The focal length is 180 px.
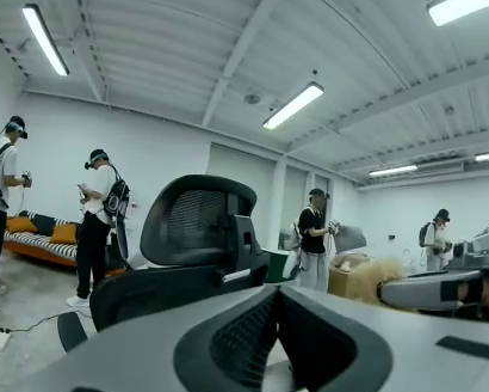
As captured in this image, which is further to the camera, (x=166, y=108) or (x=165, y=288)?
(x=166, y=108)

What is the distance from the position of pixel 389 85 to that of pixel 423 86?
434mm

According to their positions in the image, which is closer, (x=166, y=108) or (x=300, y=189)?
(x=166, y=108)

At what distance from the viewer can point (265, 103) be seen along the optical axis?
8.663 feet

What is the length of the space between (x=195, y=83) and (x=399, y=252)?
18.472ft

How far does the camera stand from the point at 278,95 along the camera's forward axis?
2.391 meters

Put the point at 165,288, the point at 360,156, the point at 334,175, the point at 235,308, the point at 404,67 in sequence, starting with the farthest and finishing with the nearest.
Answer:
the point at 334,175
the point at 360,156
the point at 404,67
the point at 165,288
the point at 235,308

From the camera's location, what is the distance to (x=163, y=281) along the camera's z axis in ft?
0.923

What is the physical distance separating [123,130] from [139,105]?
1.786 feet

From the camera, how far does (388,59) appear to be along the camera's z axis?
1.248m

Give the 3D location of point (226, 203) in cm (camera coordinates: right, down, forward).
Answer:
(-4.0, 1.8, 41.6)

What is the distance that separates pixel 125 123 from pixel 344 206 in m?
5.514

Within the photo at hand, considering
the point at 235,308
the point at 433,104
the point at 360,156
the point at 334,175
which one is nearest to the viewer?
the point at 235,308

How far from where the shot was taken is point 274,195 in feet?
13.200

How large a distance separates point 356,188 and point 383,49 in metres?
4.237

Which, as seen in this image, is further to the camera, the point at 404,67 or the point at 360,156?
the point at 360,156

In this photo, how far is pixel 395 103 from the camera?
5.448ft

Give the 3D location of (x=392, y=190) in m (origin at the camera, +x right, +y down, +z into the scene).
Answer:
(3.948, -0.149, 3.863)

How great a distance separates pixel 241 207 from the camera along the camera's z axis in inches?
18.94

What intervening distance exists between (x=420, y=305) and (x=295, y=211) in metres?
4.291

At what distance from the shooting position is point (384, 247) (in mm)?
3797

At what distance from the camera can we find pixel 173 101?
298.9cm

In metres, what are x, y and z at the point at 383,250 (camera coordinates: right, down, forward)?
(3.656, 1.493, 3.808)
